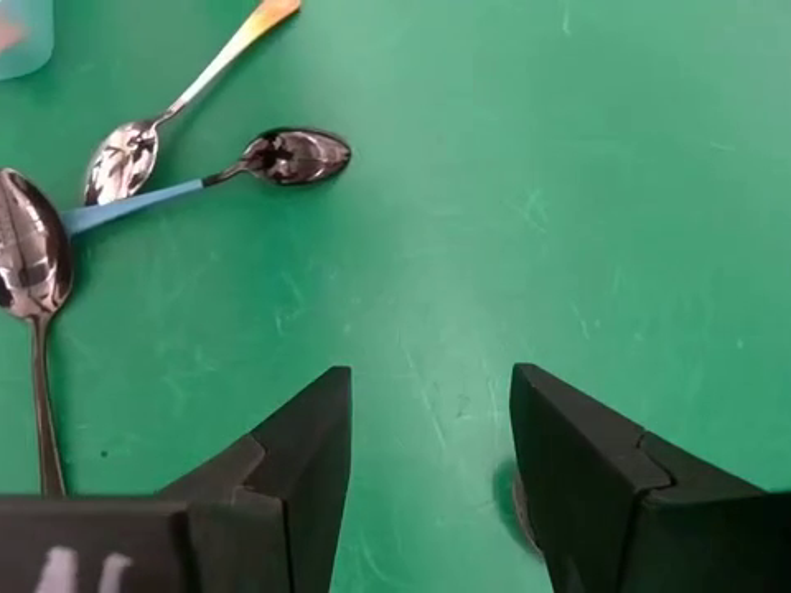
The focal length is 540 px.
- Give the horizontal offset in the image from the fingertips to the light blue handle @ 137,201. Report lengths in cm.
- left: 12.6 centimeters
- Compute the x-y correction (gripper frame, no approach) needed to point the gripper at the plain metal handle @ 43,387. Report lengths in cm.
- left: 15.6 centimeters, then down: 6.3 centimeters
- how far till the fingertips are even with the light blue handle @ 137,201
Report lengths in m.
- 0.165 meters
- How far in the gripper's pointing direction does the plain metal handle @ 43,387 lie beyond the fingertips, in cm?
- 10.9 centimeters
